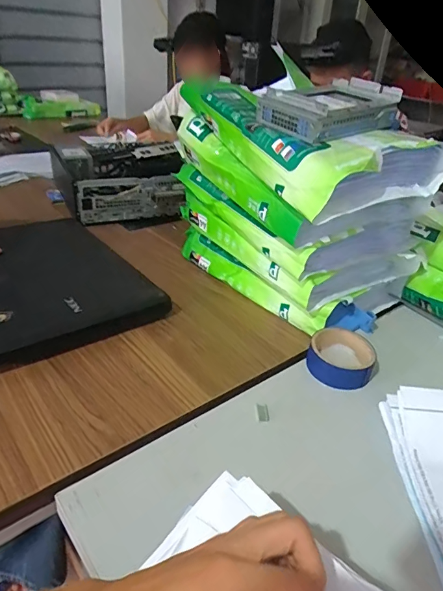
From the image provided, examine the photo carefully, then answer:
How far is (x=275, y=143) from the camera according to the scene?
21.57 inches

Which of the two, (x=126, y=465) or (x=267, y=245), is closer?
(x=126, y=465)

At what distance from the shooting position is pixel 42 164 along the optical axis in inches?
52.13

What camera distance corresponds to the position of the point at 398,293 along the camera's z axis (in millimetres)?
760

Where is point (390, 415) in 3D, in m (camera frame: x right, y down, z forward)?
(0.190, 0.135, 0.482)

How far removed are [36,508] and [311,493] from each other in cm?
25.8

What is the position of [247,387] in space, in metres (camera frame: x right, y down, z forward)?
(0.033, 0.115, 0.533)

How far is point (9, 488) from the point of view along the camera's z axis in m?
0.391

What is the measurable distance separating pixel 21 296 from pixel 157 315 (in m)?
0.206

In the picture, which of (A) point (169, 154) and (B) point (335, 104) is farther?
(A) point (169, 154)

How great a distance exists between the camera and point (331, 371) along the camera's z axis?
54.8cm

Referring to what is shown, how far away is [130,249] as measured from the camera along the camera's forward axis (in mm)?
1036

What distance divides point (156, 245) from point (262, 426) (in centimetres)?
67.6

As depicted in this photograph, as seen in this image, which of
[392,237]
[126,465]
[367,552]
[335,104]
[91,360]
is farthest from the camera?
[392,237]

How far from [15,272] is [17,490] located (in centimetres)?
37.4

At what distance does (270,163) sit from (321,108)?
8.8cm

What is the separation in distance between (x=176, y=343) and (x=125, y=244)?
1.592ft

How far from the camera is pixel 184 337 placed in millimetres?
622

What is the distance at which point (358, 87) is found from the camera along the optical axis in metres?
0.635

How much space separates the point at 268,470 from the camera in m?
0.422

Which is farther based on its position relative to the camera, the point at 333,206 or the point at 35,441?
the point at 333,206

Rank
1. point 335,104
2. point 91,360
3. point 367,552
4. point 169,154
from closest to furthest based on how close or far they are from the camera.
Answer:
point 367,552 → point 91,360 → point 335,104 → point 169,154

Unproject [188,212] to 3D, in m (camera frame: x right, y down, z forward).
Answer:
(-0.064, -0.159, 0.811)
